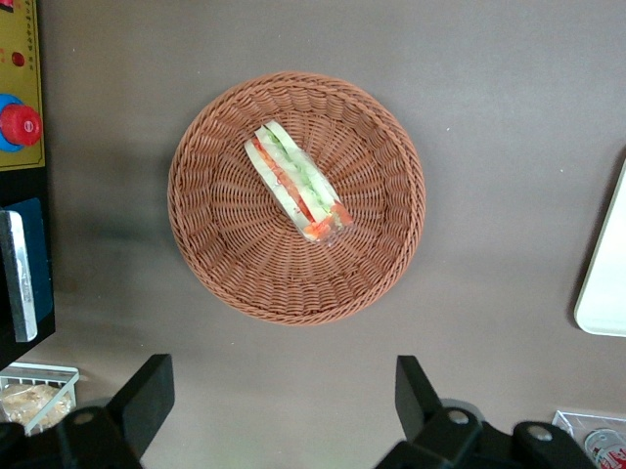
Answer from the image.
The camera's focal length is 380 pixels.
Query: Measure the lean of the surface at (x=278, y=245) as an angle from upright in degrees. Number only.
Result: 88
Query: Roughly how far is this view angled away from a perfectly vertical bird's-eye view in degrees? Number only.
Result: 17
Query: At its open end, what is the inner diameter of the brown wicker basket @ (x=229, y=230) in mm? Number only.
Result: 273
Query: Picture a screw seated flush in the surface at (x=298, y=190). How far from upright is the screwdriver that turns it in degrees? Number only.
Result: 40
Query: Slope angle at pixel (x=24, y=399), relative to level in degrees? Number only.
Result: 34
